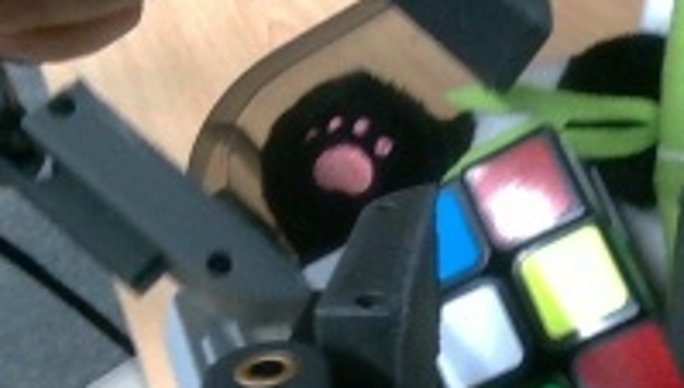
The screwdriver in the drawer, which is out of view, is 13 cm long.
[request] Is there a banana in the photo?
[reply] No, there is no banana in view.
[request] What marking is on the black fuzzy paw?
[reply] It has pink pads in the shape of a paw print.
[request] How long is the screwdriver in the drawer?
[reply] The screwdriver in the drawer is 13 cm long.
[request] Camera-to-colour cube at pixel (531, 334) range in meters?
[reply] The camera is 0.127 m from the colour cube at pixel (531, 334).
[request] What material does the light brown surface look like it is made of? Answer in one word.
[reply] Wood
